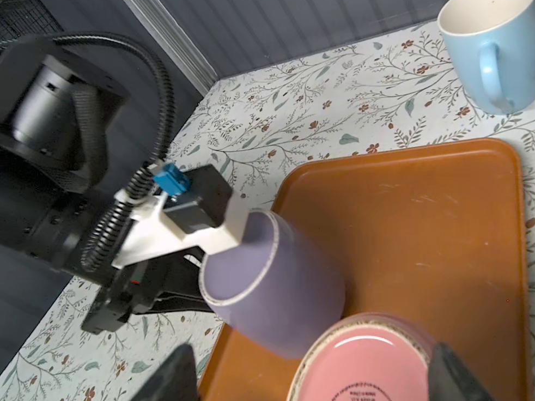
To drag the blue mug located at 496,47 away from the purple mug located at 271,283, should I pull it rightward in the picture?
yes

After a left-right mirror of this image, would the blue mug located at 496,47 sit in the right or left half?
left

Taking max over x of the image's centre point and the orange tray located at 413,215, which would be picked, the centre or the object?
the object

